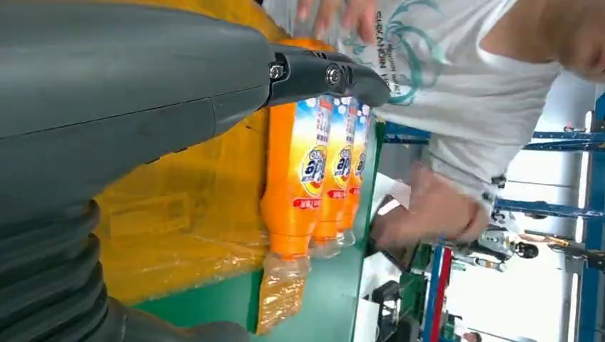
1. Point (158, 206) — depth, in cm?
~27.6 cm
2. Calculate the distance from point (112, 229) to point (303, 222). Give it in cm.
~21.0 cm
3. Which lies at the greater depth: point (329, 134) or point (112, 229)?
point (329, 134)
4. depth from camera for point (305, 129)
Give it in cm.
~37.1 cm
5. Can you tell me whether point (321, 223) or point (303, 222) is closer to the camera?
point (303, 222)
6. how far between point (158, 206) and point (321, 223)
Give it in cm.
~23.6 cm
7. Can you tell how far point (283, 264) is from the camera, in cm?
~40.5 cm
